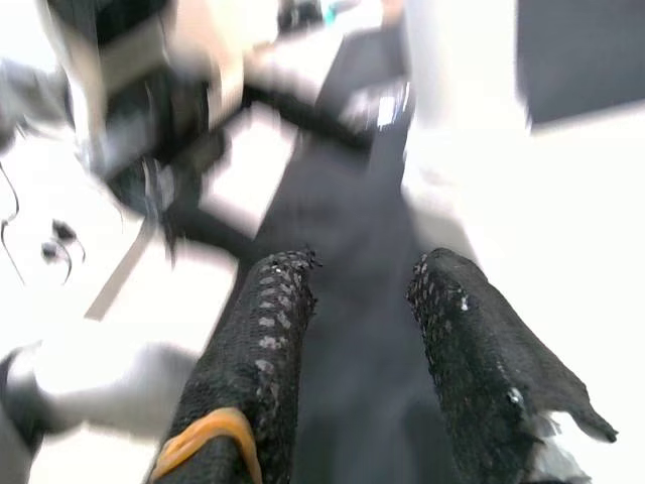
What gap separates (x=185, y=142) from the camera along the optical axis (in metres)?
0.17

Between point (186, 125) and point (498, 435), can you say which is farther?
point (186, 125)

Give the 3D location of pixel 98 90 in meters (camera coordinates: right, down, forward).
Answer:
(-0.079, -0.051, 0.140)

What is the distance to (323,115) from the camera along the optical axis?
8.27 inches

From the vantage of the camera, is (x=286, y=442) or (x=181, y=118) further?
(x=181, y=118)

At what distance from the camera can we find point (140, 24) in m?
0.15

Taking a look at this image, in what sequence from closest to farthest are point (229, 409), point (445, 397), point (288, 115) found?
point (229, 409) < point (445, 397) < point (288, 115)

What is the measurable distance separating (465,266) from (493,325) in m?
0.02

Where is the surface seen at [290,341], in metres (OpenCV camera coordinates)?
(-0.006, 0.017, 0.065)

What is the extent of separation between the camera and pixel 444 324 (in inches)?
3.04

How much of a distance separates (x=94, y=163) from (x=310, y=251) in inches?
3.68

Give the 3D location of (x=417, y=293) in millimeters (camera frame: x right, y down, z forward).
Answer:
(21, 13, 94)

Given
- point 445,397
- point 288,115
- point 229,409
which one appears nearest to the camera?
point 229,409

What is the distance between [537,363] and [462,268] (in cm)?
2.5

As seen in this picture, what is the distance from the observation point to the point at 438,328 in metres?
0.08

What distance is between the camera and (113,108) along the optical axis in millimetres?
145

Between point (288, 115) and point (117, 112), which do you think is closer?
point (117, 112)

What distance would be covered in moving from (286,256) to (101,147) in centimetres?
9.5

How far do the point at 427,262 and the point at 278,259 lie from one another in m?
0.03

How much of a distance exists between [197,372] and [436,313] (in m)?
0.05

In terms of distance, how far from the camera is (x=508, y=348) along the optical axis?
6.0 centimetres

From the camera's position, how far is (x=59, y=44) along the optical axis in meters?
0.13

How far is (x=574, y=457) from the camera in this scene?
50 mm
